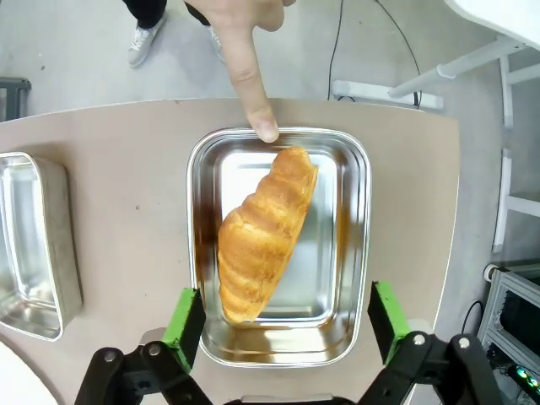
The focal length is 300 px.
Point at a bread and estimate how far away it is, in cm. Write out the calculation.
Location: (264, 236)
Endpoints: (226, 217), (293, 247)
Span in pixels = sqrt((293 - 226)^2 + (247 - 217)^2) = 73 px
Real span ≈ 4.9 cm
Distance from the camera = focal length * real span / span in pixels = 300 * 4.9 / 73 = 20.1 cm
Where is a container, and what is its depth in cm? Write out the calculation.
Location: (353, 252)
Endpoints: (188, 246), (369, 246)
Span in pixels = 369 - 188 = 181 px
Real span ≈ 12.6 cm
Distance from the camera = focal length * real span / span in pixels = 300 * 12.6 / 181 = 20.9 cm
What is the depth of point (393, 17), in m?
1.01
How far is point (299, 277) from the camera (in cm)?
27.0
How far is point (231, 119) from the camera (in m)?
0.25
